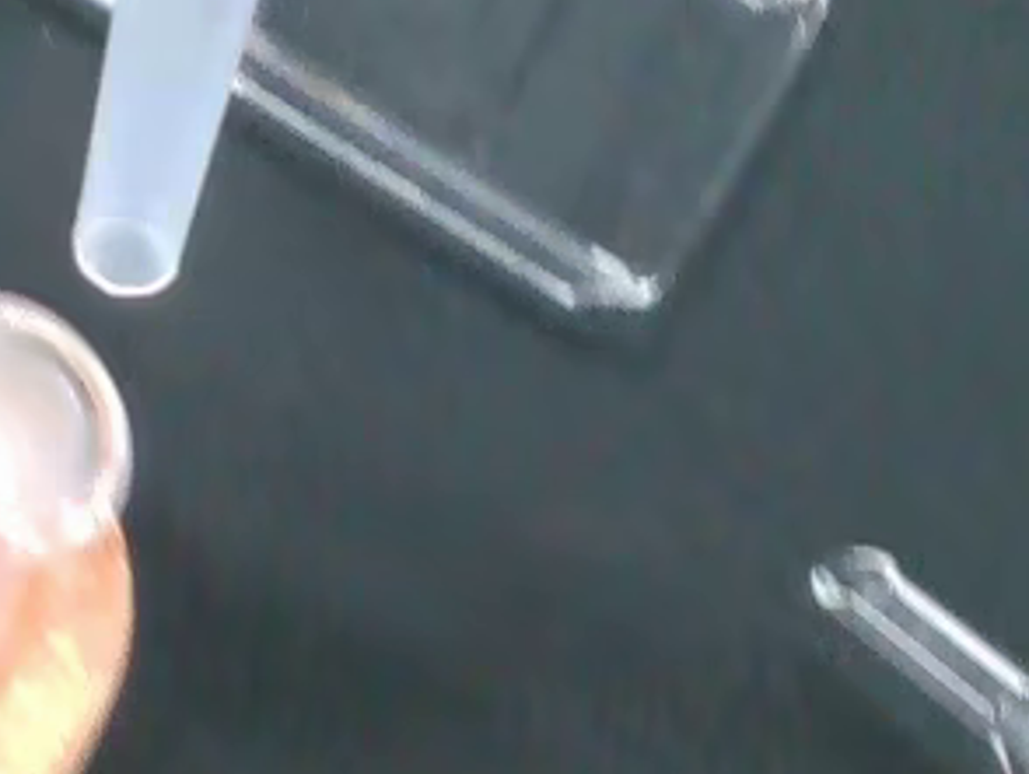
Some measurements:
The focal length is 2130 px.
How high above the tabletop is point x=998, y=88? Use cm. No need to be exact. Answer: 0 centimeters
